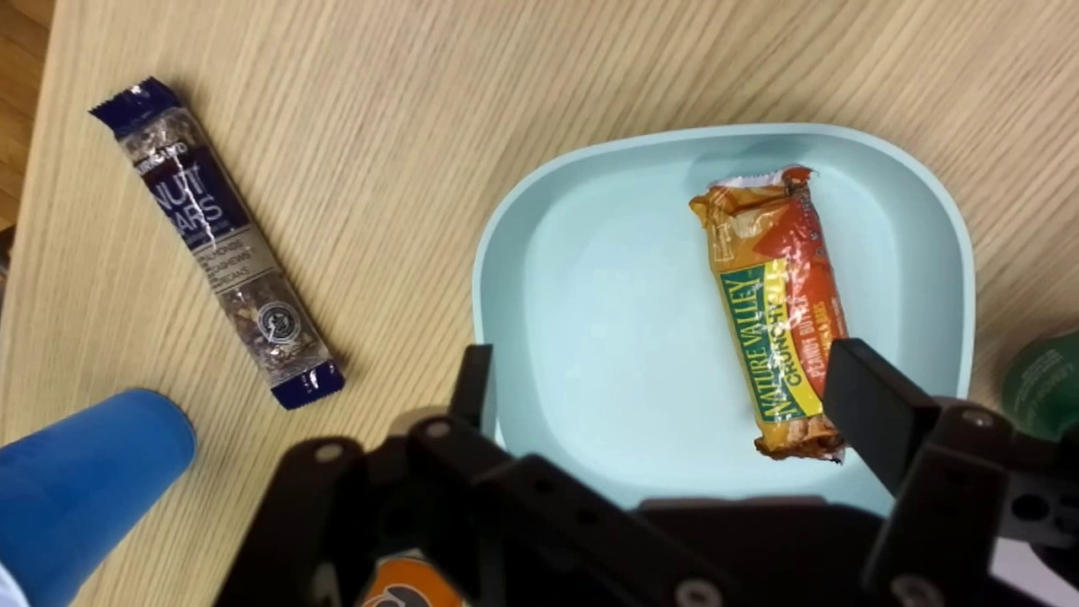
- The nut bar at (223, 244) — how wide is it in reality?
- 1.3 inches.
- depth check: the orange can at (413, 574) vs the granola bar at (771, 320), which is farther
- The orange can.
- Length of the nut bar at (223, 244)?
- 6.6 inches.
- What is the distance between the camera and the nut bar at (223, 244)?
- 11.3 inches.
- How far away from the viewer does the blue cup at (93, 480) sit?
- 11.5 inches.
